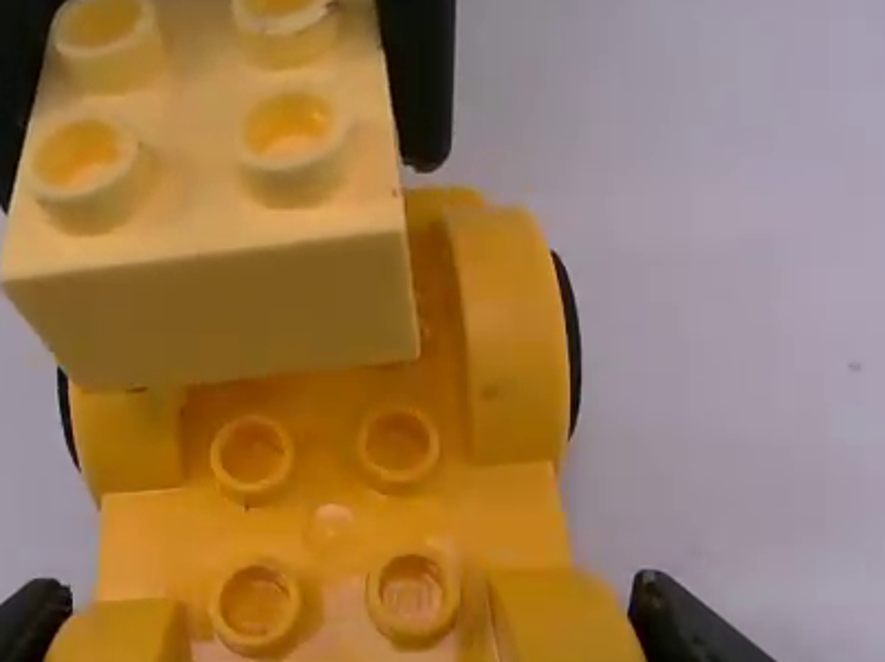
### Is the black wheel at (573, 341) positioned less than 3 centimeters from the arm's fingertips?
no

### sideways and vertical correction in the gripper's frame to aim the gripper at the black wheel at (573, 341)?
right 2.7 centimeters and up 2.5 centimeters

